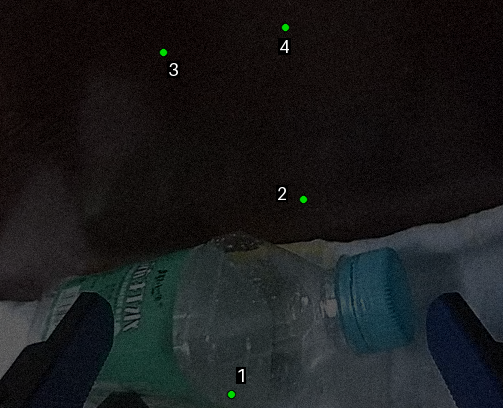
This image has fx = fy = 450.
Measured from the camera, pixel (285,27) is 3.4 in away.
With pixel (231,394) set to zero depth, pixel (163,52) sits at -1.5 in.
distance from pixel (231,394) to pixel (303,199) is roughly 2.6 in
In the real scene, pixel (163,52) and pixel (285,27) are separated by 1.1 in, point to point.
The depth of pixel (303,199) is 5.3 in.
